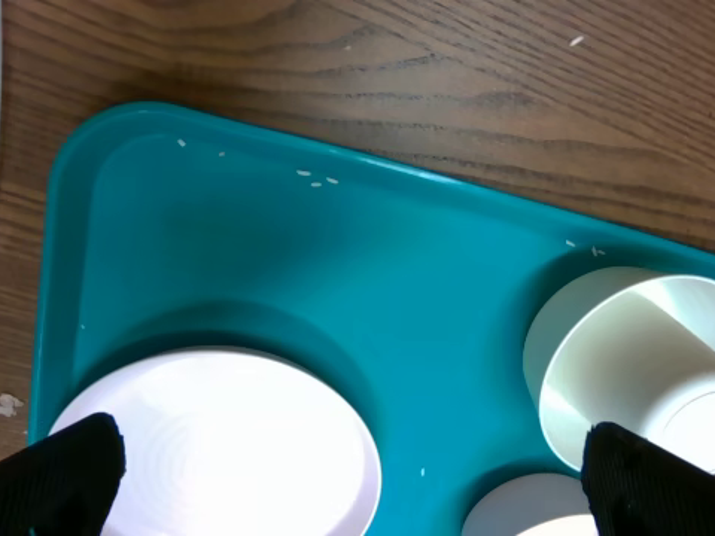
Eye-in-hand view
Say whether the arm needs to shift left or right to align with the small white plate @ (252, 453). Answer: Easy: left.
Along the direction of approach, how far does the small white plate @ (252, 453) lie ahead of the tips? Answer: About 13.8 centimetres along the axis.
